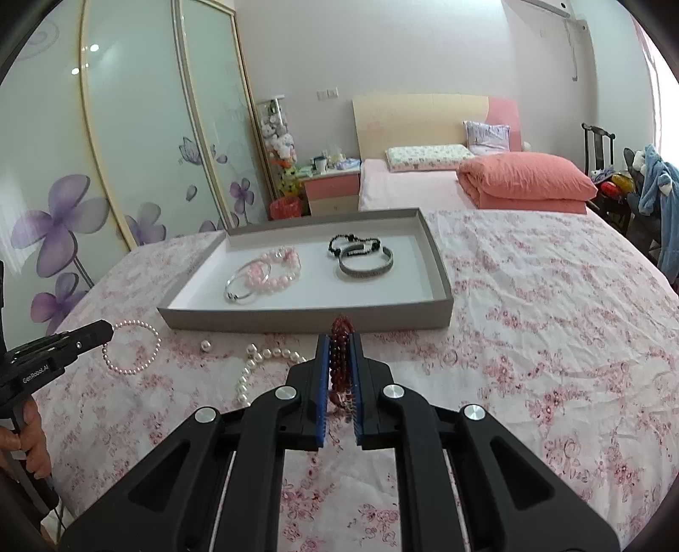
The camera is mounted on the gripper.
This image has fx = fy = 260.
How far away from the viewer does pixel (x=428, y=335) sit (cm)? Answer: About 22.0 centimetres.
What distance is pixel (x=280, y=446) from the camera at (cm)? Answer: Somewhere near 6.3 centimetres.
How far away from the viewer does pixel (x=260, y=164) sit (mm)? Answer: Around 2154 millimetres.
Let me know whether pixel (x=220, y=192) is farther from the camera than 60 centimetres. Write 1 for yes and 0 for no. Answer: 1
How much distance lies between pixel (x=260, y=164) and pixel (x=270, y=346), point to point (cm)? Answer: 228.7 centimetres
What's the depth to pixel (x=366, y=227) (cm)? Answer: It's roughly 38.8 centimetres from the lens.
